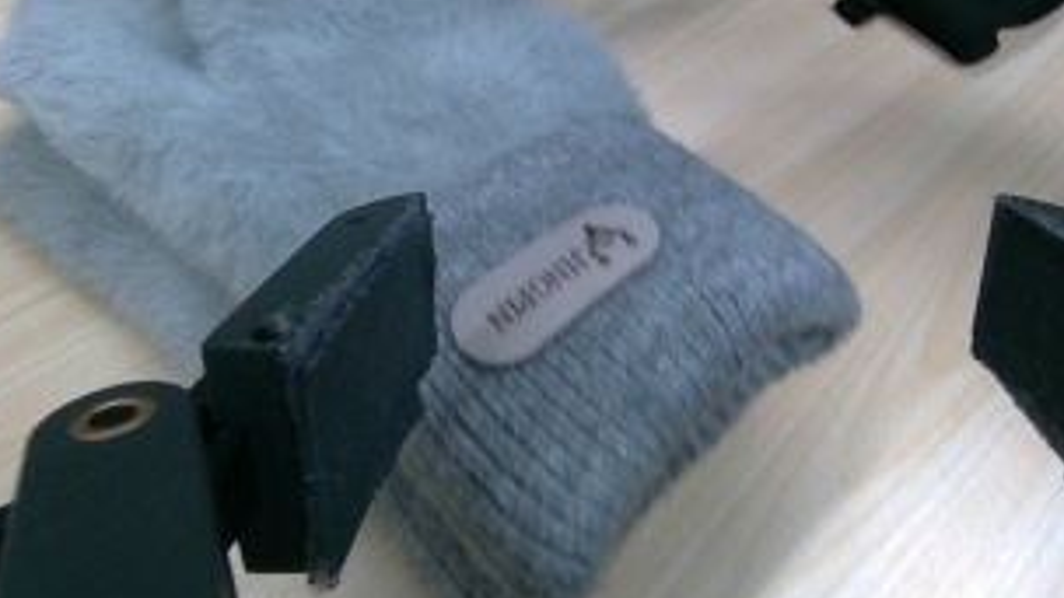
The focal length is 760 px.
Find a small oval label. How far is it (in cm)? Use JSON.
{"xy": [554, 285], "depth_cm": 11.8}
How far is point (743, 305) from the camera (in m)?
0.12
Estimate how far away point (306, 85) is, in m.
0.15
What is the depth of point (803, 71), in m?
0.27
